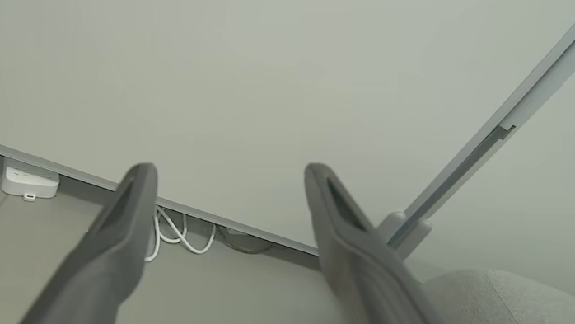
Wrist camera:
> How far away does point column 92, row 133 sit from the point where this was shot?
0.655 metres
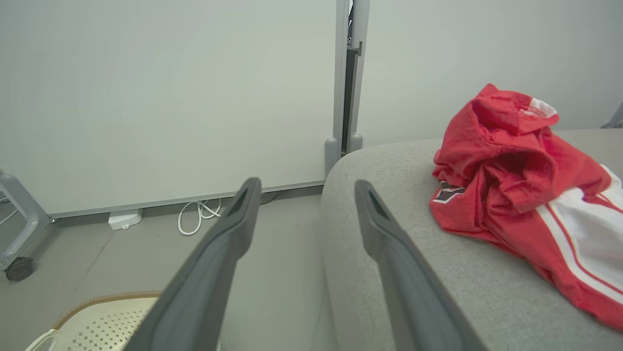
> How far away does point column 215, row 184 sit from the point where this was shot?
0.754 metres
